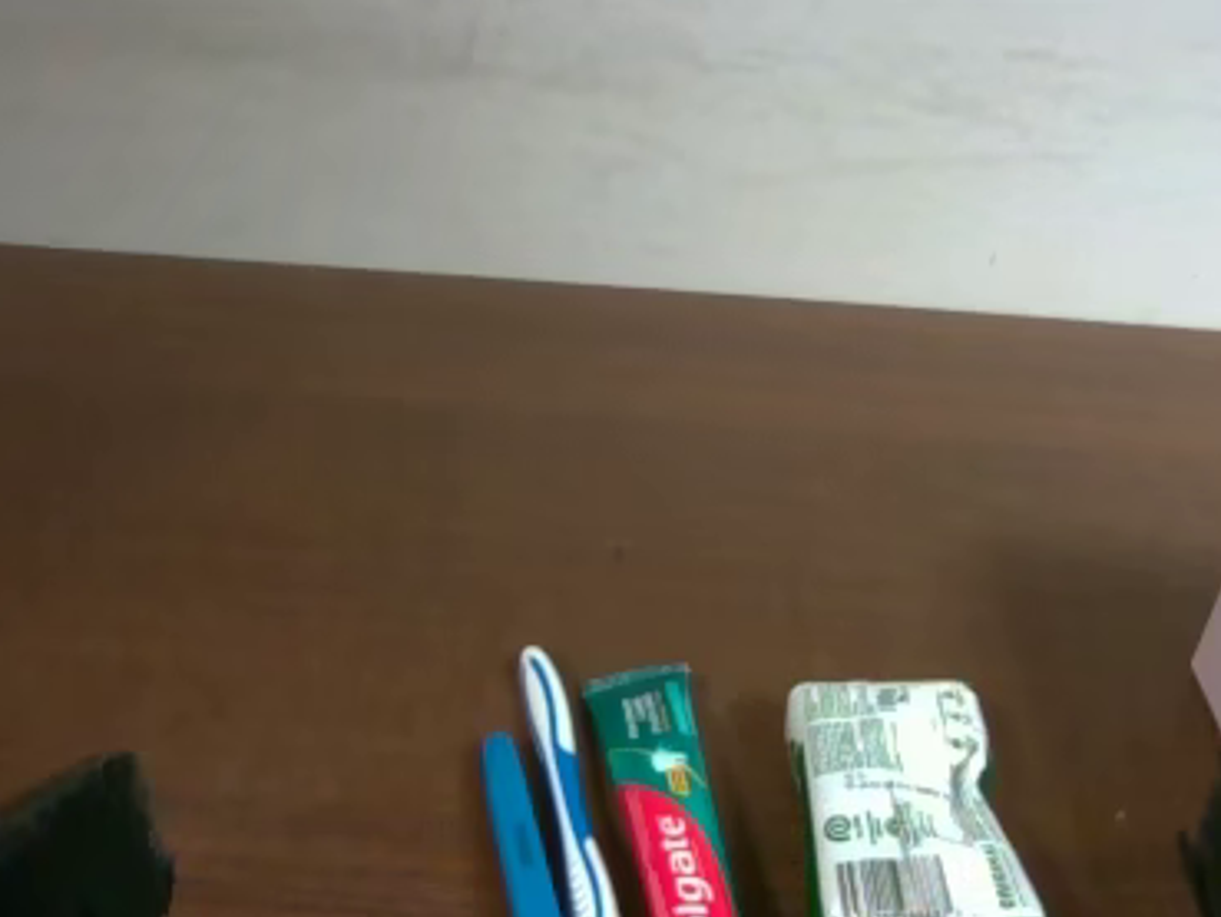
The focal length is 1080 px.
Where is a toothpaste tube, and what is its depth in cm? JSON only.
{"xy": [636, 700], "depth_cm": 32.8}
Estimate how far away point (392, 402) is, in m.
0.502
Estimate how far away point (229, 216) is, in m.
0.632
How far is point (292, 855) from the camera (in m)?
0.286
